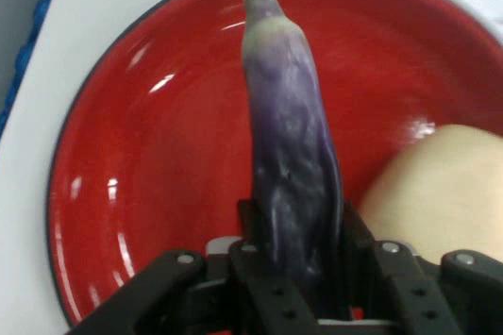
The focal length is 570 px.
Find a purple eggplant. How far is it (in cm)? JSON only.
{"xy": [296, 192], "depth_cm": 15.9}
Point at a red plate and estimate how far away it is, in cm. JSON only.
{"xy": [151, 172], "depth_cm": 31.3}
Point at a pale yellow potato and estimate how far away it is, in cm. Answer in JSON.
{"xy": [437, 197], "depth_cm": 23.1}
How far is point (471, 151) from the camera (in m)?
0.235
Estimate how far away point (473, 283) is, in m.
0.134
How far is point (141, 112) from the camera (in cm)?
31.5
